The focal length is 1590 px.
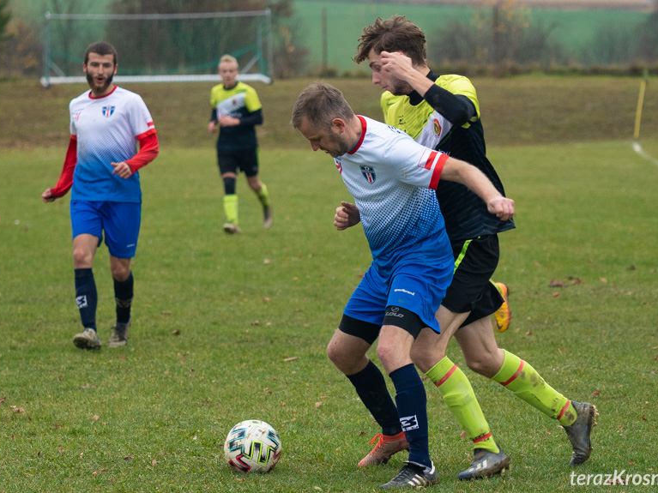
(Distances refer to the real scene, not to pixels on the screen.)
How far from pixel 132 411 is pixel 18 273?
9.63 metres

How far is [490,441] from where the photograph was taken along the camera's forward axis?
779 cm

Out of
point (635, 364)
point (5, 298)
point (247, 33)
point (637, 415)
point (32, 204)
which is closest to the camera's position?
point (637, 415)

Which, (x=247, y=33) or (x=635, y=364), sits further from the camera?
(x=247, y=33)

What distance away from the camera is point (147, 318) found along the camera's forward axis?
611 inches

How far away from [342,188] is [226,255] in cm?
1430

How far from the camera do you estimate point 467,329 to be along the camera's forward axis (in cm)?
827

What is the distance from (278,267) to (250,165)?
17.5 feet

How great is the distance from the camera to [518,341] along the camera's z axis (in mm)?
13460

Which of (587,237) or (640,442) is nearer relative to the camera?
(640,442)

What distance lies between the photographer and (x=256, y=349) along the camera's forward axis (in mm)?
13321

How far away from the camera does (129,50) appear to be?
59.1 metres

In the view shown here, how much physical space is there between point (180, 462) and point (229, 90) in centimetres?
1695

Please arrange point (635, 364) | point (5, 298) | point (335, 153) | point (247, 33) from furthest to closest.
point (247, 33), point (5, 298), point (635, 364), point (335, 153)

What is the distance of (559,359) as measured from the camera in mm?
12280

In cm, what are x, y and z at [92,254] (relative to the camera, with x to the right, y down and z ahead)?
(-195, 6, 1314)

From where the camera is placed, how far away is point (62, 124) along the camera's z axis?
206 ft

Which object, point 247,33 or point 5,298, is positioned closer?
point 5,298

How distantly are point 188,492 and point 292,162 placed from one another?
40919 millimetres

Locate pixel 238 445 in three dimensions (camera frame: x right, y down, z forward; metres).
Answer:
(-0.46, 1.02, 8.14)

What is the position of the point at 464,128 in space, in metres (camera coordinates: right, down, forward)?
(0.70, -0.61, 8.20)

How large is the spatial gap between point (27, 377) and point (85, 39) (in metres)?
50.8

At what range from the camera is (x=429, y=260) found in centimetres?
775
